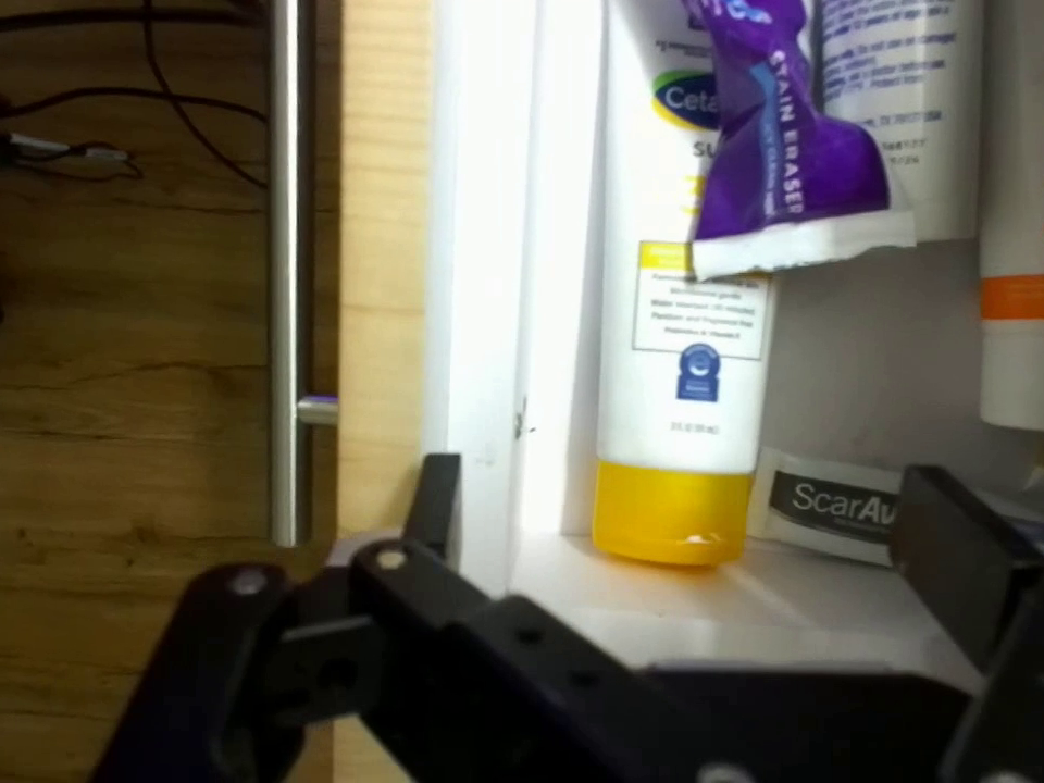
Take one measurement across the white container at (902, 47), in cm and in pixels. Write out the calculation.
Real size: about 3.1 cm
Edges: (847, 120), (979, 120)
Apparent size = 979 - 847 = 132 px
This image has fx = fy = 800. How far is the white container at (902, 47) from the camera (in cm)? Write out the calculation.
Distance = focal length * real size / apparent size = 800 * 3.1 / 132 = 18.8 cm
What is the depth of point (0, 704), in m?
1.13
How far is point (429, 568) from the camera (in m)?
0.11
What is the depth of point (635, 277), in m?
0.21
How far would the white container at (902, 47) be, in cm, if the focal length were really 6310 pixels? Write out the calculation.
Distance = focal length * real size / apparent size = 6310 * 3.1 / 132 = 148.2 cm
